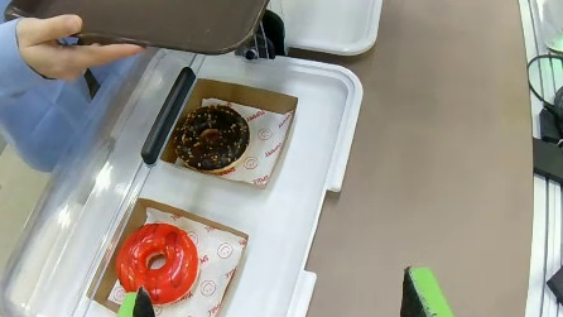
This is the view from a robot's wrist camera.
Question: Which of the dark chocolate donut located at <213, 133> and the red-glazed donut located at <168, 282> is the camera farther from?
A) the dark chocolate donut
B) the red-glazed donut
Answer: A

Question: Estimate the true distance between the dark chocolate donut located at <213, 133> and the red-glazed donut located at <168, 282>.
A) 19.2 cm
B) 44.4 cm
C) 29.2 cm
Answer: A

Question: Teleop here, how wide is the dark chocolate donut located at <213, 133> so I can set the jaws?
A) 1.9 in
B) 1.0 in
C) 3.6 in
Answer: C

